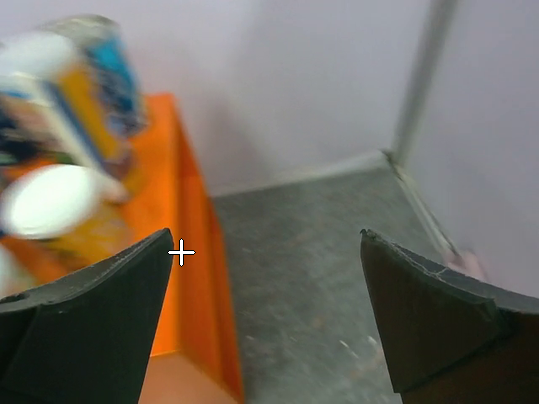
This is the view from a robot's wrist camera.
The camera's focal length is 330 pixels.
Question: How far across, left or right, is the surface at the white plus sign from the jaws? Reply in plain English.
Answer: Roughly 2.9 in left.

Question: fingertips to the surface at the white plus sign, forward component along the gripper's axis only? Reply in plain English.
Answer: 2.6 in ahead.

